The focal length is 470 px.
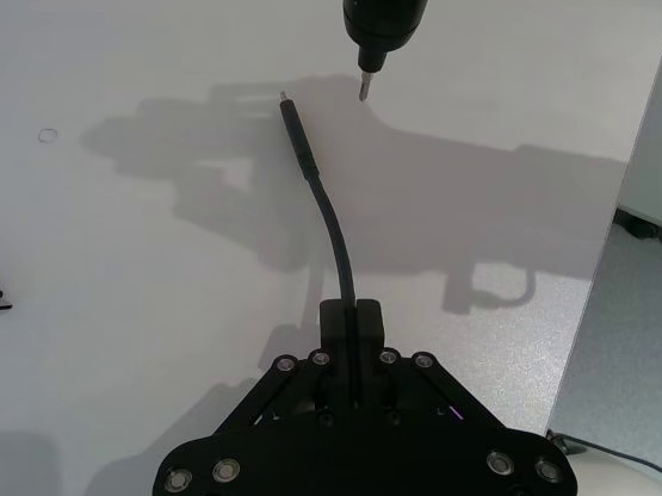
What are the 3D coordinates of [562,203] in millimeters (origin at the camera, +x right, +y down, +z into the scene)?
(106, -20, 214)

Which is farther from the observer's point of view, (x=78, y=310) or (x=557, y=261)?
(x=557, y=261)

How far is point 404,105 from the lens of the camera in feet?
0.736

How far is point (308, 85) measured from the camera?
0.731 ft

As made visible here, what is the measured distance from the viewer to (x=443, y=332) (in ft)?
0.608

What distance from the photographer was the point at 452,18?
0.817 feet

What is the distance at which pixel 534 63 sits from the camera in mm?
244

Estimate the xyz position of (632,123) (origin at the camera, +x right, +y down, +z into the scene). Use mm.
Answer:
(152, -63, 236)

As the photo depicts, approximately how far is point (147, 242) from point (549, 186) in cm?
17.8

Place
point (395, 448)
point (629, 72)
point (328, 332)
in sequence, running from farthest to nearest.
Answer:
point (629, 72), point (328, 332), point (395, 448)

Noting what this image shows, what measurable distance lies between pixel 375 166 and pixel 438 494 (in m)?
0.144

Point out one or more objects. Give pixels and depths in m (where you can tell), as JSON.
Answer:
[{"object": "plug", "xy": [290, 110], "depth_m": 0.209}, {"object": "cable", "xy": [331, 222]}]

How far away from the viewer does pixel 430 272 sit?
194mm

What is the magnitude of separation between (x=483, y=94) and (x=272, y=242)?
0.129 meters

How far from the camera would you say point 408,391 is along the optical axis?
142 mm

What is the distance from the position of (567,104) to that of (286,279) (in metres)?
0.168

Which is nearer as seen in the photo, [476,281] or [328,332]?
[328,332]

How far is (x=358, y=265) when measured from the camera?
19.2 centimetres
